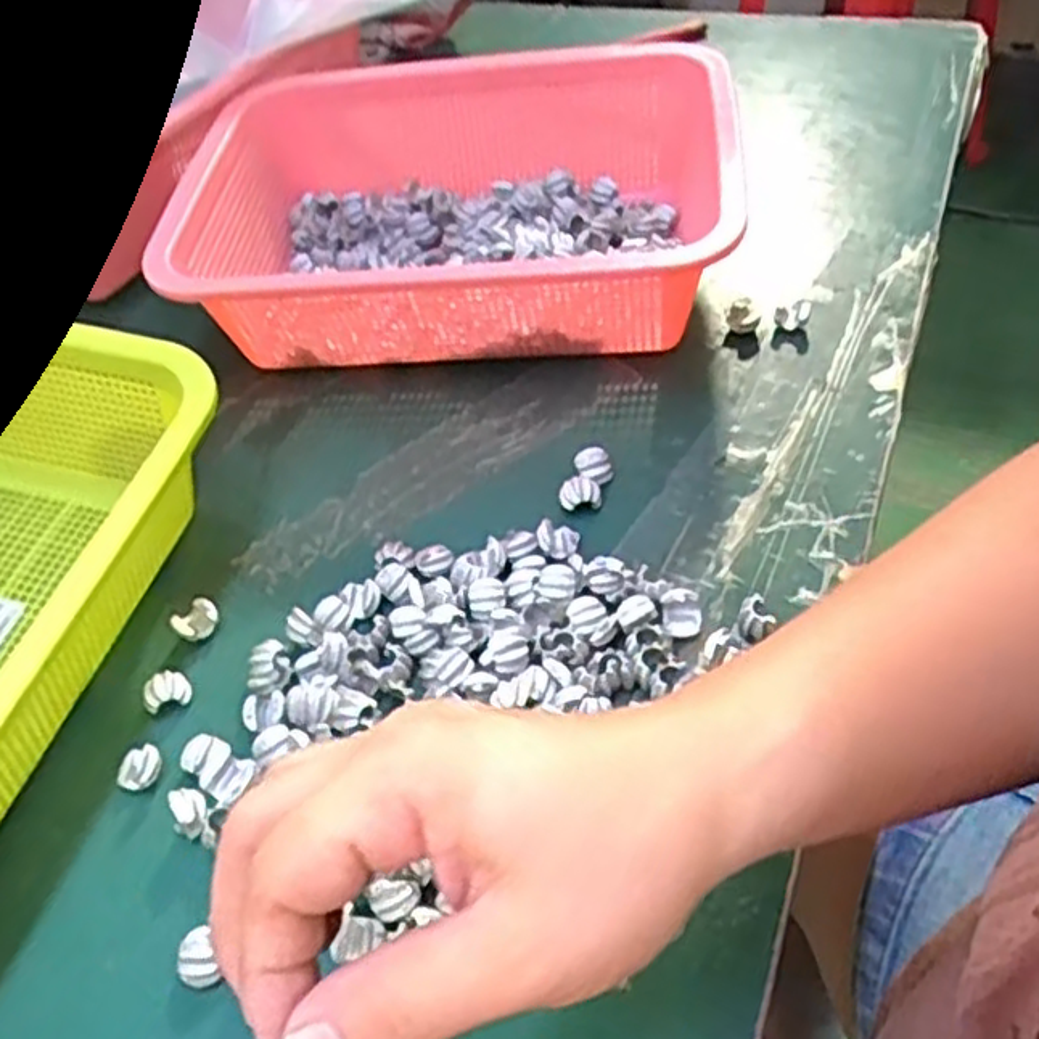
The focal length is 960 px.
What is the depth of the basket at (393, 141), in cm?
48.8
